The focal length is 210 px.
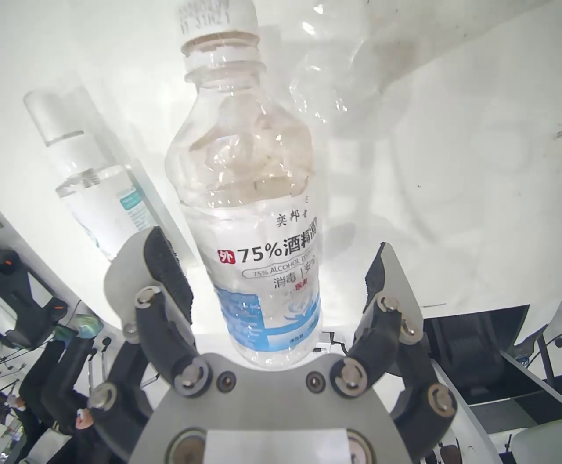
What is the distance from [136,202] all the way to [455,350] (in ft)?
2.791

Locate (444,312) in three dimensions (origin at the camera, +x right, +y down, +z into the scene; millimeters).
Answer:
(153, 70, 180)

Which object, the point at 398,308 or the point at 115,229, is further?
the point at 115,229

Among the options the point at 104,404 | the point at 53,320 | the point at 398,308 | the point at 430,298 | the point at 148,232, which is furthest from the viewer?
the point at 53,320

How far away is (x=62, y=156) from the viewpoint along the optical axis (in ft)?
0.355

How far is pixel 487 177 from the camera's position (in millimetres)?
115

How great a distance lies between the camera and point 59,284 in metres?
1.286

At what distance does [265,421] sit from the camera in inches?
1.97

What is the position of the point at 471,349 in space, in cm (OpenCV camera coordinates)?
(57.5, 33.6, 56.3)

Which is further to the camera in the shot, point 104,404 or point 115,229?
point 115,229

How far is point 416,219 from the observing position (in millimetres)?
135

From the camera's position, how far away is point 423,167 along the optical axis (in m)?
0.117

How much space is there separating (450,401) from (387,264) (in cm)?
6.0

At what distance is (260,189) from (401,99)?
8.9cm

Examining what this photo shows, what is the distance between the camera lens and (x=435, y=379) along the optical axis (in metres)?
0.070

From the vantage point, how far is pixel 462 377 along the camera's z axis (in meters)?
0.559

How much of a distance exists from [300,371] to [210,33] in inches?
4.30

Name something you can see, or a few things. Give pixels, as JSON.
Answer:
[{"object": "clear spray bottle", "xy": [84, 167]}]
